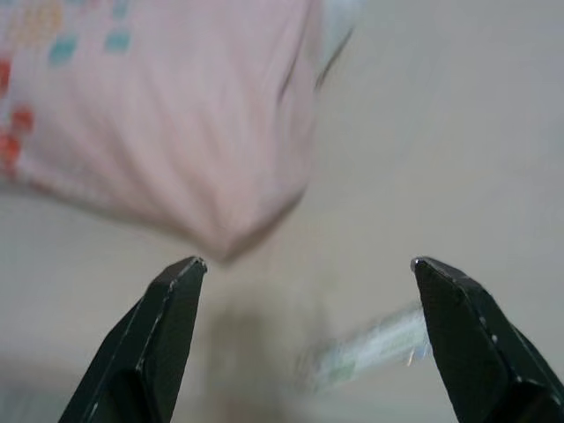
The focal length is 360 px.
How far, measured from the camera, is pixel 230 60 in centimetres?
29.5

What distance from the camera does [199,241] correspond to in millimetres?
380

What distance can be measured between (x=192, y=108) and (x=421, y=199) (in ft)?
0.837

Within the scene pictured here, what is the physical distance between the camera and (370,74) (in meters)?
0.487

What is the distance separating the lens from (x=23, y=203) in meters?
0.420

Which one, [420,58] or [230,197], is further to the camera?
[420,58]

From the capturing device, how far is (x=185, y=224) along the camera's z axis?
29.9 cm

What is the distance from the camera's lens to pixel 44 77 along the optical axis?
1.000ft

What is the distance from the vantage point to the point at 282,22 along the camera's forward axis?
1.067 feet

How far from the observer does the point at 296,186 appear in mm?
311

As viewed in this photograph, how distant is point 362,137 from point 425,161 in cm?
7.8

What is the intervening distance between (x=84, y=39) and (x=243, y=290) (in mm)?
264

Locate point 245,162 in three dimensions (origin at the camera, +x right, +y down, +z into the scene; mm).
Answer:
(-30, -37, 275)

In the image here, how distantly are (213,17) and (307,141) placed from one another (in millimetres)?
135

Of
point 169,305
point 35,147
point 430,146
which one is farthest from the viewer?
point 430,146

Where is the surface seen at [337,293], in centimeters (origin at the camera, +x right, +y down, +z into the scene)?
(5.0, 7.9, 34.3)

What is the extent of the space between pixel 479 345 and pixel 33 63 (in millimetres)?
381

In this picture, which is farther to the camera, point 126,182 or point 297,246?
point 297,246

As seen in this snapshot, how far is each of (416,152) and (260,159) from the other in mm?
226

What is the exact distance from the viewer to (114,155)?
0.296m

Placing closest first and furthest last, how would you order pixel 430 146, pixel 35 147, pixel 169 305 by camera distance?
pixel 169 305 → pixel 35 147 → pixel 430 146

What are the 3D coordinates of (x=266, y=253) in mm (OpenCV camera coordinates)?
(-19, 43, 368)

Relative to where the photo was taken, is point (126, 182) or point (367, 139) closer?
point (126, 182)
